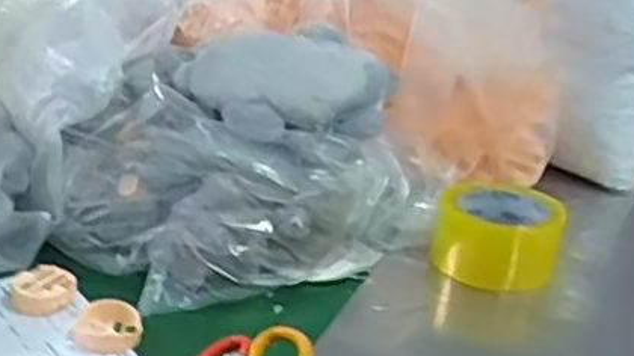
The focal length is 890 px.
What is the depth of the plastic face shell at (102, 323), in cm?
76.0
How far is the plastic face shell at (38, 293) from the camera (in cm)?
80.8
